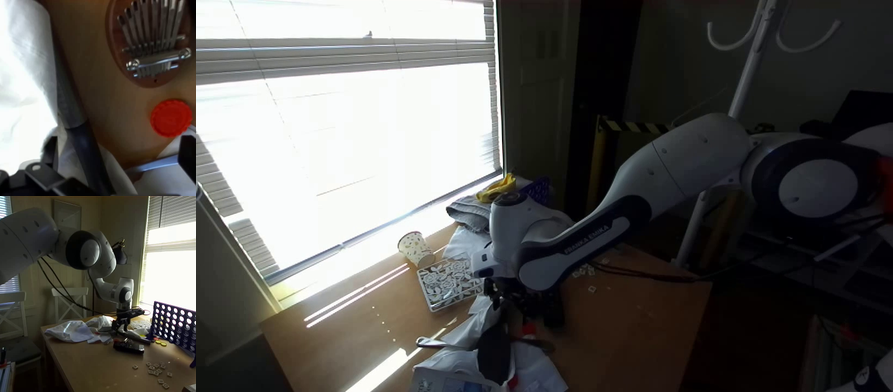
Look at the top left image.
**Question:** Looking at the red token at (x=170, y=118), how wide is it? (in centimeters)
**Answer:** approx. 3.2 centimeters

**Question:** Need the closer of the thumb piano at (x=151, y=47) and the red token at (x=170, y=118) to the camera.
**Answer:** the thumb piano

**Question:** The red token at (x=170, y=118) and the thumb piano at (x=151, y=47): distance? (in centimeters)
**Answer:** approx. 6.4 centimeters

